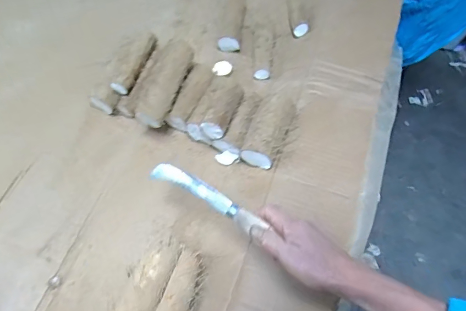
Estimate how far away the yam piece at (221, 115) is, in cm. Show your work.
Opposite edges: (236, 84), (207, 138)
Real size ≈ 9.2 cm
Size in pixels = √((236 - 207)² + (138 - 84)²) = 61 px
Focal length ≈ 360 px
Depth = focal length · real size / size in pixels = 360 · 9.2 / 61 = 54.3 cm
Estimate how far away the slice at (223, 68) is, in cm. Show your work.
Opposite edges: (212, 68), (232, 68)
Real size ≈ 3.6 cm
Size in pixels = 232 - 212 = 20 px
Depth = focal length · real size / size in pixels = 360 · 3.6 / 20 = 64.8 cm
